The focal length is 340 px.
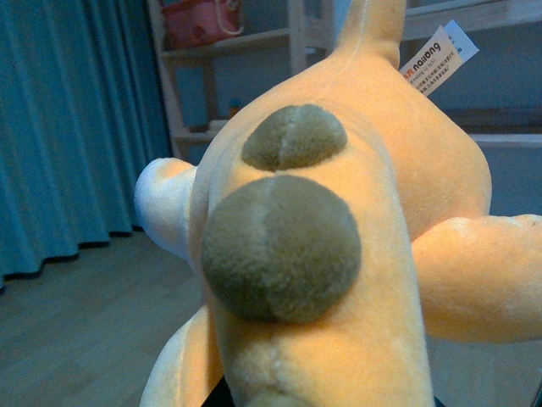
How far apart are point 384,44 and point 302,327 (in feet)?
0.440

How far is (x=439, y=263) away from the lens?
0.105 metres

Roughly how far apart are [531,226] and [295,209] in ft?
0.262

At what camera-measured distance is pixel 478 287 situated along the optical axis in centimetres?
10.0

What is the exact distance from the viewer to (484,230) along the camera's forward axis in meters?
0.107

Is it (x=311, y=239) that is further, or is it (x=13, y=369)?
(x=13, y=369)

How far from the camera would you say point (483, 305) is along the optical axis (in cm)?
9.9

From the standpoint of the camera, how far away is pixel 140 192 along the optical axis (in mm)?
167

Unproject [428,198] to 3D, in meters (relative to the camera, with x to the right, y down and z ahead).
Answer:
(0.055, -0.003, 0.117)

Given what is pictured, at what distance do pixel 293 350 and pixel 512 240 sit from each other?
0.078m

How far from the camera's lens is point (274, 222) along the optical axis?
78mm

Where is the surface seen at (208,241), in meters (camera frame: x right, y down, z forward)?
(-0.015, 0.008, 0.084)

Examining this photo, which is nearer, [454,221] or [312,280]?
[312,280]

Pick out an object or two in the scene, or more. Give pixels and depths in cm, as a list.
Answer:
- orange-yellow plush animal (339, 254): 7.7 cm

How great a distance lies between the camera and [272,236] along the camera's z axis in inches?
3.03

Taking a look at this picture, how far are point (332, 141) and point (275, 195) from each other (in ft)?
0.061

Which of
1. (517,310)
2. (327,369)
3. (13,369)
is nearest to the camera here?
(327,369)

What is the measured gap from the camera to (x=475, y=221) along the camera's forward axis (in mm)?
112
